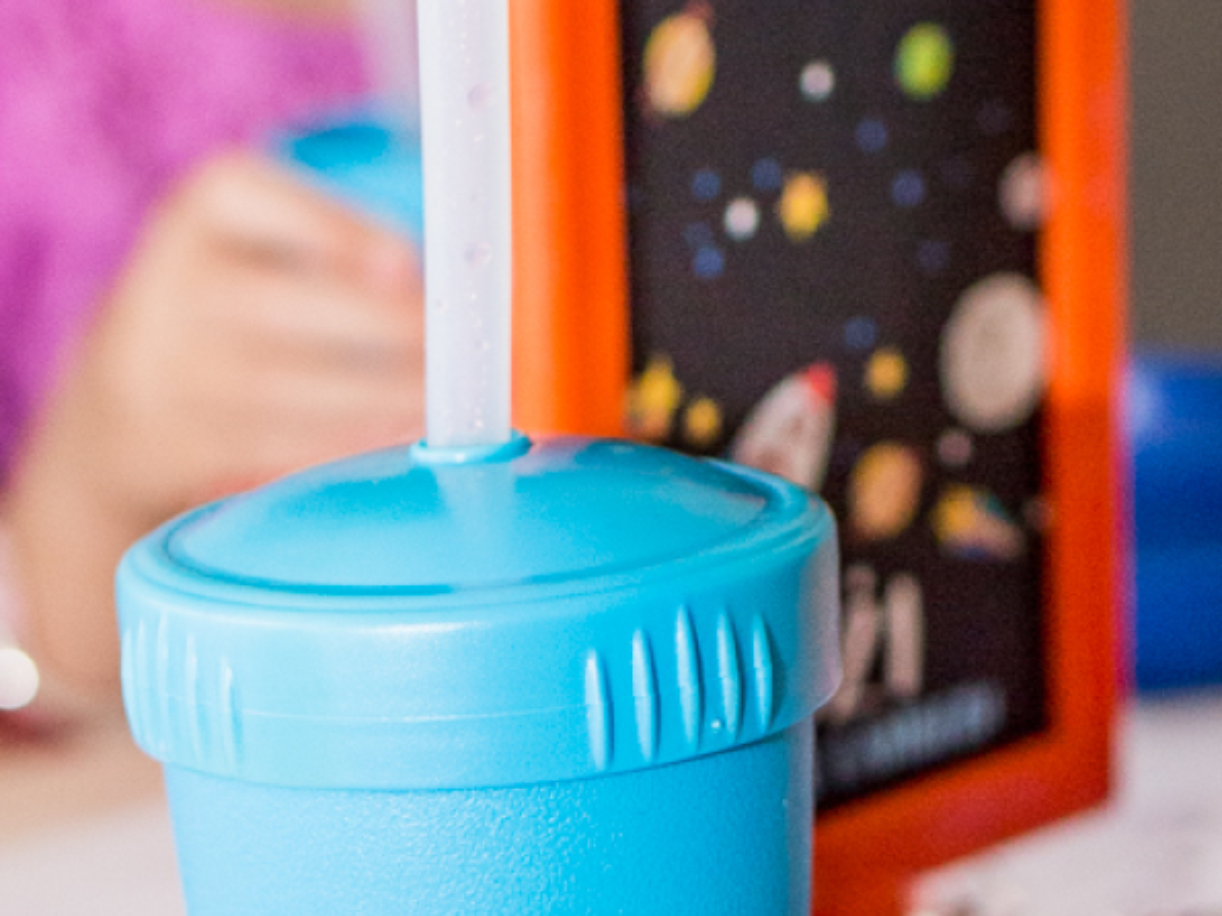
Operator: Along its longest axis, how long is the blue cup lid seen at 481,619?
Robot: 0.065 m.
Operator: camera to the blue cup lid seen at 481,619 distance pls
Robot: 0.488 m.
